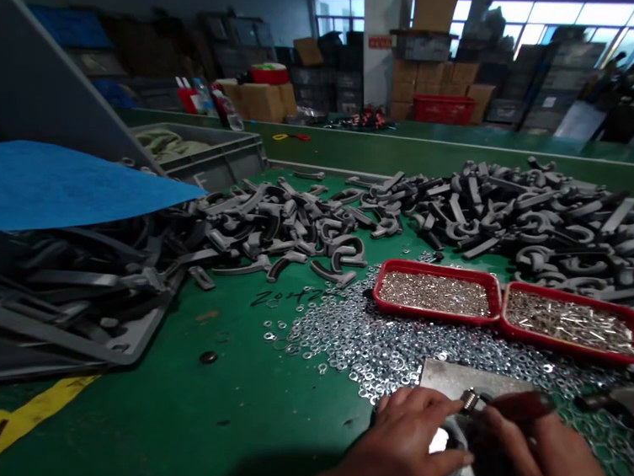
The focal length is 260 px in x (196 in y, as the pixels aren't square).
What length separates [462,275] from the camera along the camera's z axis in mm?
405

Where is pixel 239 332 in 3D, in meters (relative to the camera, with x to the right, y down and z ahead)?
(-0.119, 0.201, 0.428)

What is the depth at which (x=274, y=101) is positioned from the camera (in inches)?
65.05

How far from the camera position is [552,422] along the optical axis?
14.5 centimetres

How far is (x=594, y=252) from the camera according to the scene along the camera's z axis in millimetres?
378

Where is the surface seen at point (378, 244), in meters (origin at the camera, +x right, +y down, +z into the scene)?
(0.148, 0.019, 0.617)

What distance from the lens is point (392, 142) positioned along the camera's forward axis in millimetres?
1895

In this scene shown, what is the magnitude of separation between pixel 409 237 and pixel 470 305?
11.61 inches

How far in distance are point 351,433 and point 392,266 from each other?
0.316 metres

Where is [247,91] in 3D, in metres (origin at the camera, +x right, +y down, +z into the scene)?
(-0.307, -0.950, 1.591)

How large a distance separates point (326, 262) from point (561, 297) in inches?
17.03

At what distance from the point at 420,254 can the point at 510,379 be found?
350mm

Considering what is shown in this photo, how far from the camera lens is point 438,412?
0.699 feet

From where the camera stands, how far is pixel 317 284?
50.3cm

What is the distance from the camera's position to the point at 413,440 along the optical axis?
0.185 m

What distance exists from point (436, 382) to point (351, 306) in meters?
0.202

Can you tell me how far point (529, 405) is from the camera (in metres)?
0.149

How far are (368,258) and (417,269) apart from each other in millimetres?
152
